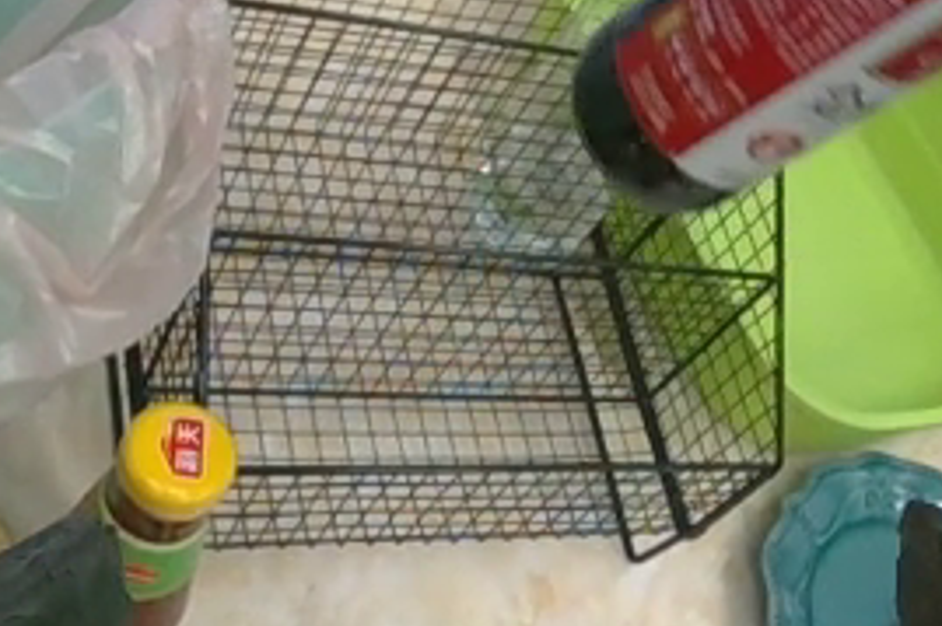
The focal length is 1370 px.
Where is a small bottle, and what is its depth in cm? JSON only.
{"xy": [169, 480], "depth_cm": 38.4}
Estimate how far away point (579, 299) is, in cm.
74.7
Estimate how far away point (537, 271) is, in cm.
73.6
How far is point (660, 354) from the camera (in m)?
0.745
